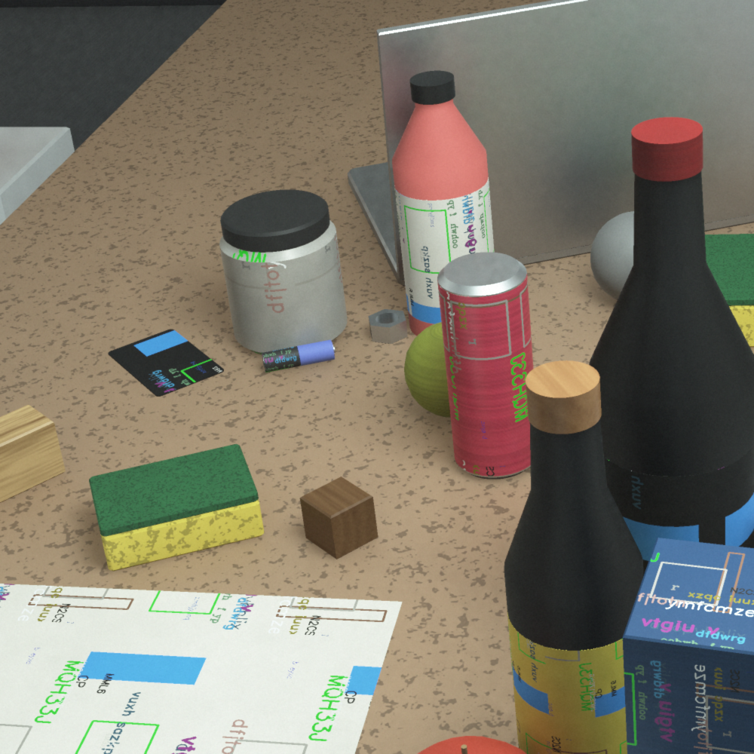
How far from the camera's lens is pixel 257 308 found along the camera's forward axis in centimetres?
119.0

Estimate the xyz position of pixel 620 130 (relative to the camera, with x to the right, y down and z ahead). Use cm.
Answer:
(17.9, -18.1, 124.7)

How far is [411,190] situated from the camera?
45.44 inches

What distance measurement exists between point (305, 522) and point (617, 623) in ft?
1.05

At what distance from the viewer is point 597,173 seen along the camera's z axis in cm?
126.4

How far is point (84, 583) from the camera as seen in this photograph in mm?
997

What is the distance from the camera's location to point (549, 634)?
28.28 inches

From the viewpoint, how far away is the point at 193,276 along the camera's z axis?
134.4cm

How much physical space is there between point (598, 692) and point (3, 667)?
365mm

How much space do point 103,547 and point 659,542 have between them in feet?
1.44

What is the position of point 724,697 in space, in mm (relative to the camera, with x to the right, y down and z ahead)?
(124, 114, 602)

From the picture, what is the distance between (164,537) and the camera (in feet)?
3.28

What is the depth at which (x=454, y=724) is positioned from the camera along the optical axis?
2.813 feet

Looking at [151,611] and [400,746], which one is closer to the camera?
[400,746]

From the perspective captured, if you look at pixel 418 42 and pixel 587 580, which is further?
pixel 418 42

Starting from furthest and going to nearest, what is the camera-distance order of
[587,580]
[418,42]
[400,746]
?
[418,42]
[400,746]
[587,580]

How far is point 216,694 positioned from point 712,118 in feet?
2.00
